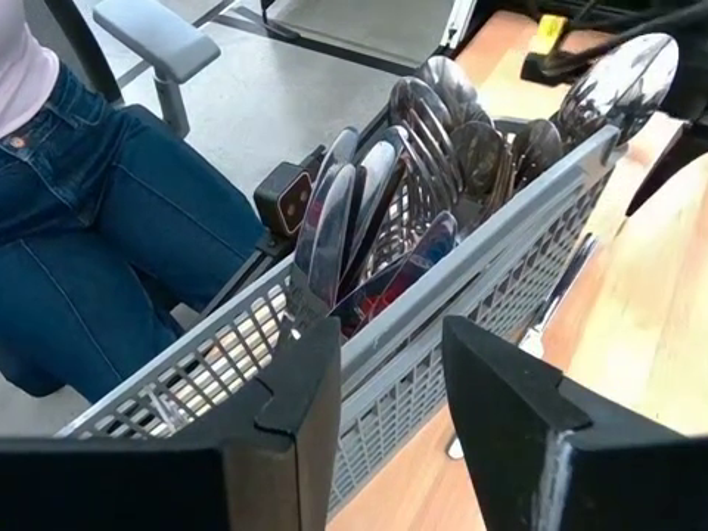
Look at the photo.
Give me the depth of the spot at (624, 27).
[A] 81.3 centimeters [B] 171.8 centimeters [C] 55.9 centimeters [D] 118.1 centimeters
[C]
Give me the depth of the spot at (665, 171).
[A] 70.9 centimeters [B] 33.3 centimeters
[B]
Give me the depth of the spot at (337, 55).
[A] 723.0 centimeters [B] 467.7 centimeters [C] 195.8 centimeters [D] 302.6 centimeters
[C]
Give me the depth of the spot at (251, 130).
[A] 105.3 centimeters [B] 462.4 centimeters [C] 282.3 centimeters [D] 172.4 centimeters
[D]
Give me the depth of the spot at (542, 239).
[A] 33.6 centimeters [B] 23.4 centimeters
[B]
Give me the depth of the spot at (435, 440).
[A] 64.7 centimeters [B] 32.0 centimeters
[B]
